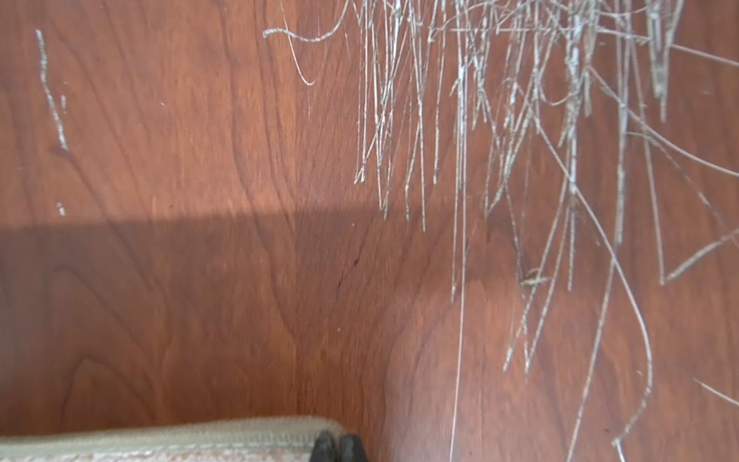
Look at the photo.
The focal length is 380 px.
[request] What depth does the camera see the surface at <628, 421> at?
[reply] approx. 5.6 inches
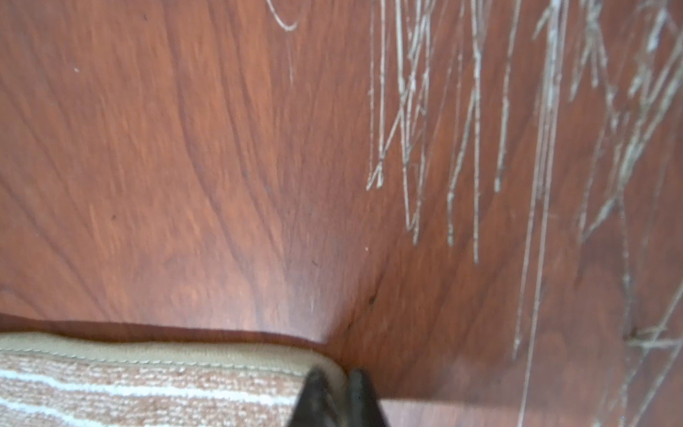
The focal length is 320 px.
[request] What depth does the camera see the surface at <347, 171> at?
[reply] approx. 3.3 inches
